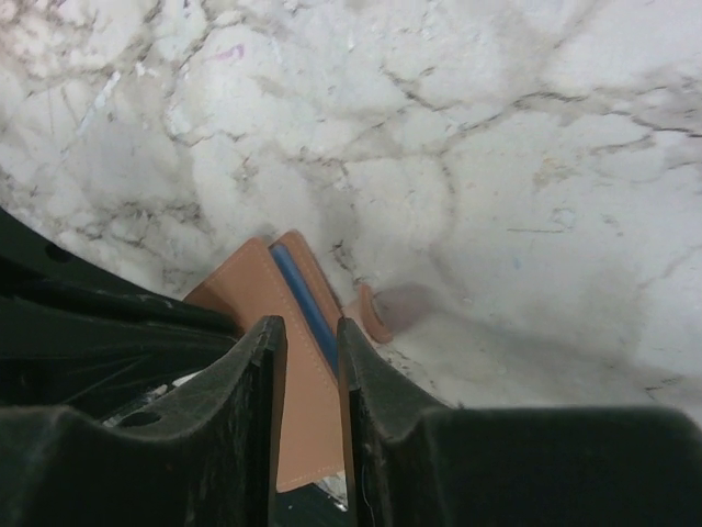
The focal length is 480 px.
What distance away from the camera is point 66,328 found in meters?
0.159

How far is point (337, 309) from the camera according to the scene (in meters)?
0.207

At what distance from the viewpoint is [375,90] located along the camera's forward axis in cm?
17.6

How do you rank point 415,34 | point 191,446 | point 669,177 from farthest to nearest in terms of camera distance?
point 415,34 > point 669,177 > point 191,446

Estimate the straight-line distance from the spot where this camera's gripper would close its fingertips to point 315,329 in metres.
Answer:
0.051

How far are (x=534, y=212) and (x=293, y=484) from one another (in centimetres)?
15.2

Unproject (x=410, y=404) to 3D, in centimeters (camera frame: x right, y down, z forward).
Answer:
(1.0, 2.3, 8.0)

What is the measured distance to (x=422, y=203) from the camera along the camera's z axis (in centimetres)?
17.7

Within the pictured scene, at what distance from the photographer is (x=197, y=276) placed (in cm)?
25.2

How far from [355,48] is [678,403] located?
159mm

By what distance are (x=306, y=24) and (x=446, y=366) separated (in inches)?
5.65

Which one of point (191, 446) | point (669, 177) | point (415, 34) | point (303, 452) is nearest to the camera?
point (191, 446)

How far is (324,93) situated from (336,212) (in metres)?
0.047

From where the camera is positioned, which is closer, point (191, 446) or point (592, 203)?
point (191, 446)

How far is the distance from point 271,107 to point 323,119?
0.027 metres

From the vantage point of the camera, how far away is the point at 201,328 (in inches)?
8.05

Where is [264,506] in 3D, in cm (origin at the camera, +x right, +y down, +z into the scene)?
(-1.8, 5.1, 9.9)

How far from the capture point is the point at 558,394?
16.7 cm

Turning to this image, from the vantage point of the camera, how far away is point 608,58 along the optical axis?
0.453 feet

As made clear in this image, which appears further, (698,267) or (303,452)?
(303,452)

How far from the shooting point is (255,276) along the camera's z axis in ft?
0.676

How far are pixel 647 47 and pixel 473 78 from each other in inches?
1.88

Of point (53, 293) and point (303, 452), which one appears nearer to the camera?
point (53, 293)

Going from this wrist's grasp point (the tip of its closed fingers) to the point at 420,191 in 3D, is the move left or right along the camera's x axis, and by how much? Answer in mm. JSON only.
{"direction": "right", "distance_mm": 38}

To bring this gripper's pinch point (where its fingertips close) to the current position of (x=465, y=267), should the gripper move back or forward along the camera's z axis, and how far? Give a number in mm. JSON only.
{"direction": "forward", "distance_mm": 25}

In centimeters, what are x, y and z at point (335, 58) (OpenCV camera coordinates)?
(-0.6, -7.8, 18.1)

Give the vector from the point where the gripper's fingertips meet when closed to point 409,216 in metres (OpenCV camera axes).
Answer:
(0.035, -0.037, 0.032)
